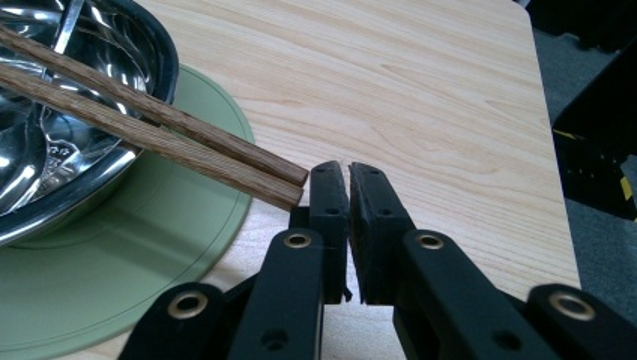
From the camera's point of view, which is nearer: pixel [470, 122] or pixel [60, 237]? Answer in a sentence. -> It's pixel [60, 237].
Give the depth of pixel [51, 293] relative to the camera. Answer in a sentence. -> It's roughly 11.6 cm from the lens.
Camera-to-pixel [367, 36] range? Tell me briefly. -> Estimated at 24.3 cm.
